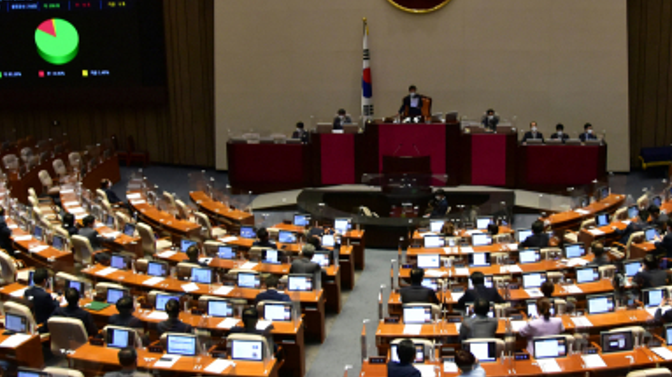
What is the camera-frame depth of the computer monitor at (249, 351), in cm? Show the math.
Edges: (230, 349), (265, 350)
Physical span across the view ~ 36.0 cm
Span in pixels = sqrt((265 - 230)**2 + (350 - 349)**2) = 35 px
Focal length ~ 850 px
Depth = focal length * physical span / span in pixels = 850 * 36.0 / 35 = 874.3 cm
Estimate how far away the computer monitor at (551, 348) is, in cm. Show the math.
Edges: (532, 348), (566, 346)
Physical span across the view ~ 34.2 cm
Span in pixels = sqrt((566 - 532)**2 + (348 - 346)**2) = 34 px
Depth = focal length * physical span / span in pixels = 850 * 34.2 / 34 = 855.0 cm
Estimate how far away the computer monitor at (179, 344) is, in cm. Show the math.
Edges: (166, 344), (197, 344)
Physical span across the view ~ 31.5 cm
Span in pixels = 197 - 166 = 31 px
Depth = focal length * physical span / span in pixels = 850 * 31.5 / 31 = 863.7 cm
